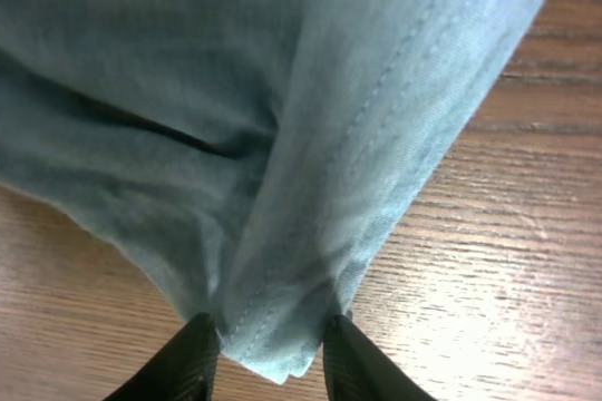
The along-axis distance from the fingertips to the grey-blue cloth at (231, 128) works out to 16 mm.
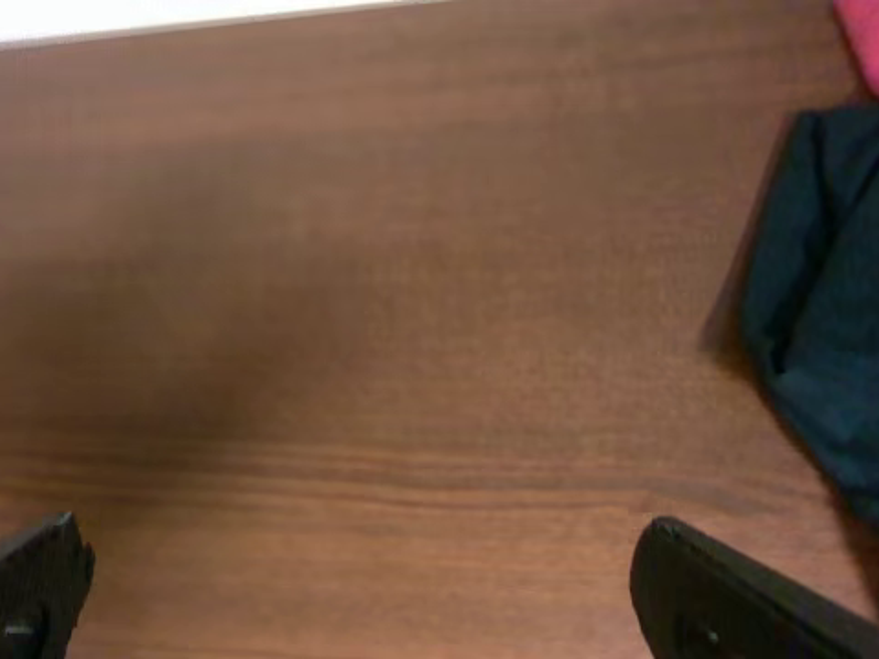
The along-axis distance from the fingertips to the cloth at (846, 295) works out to 208 mm.
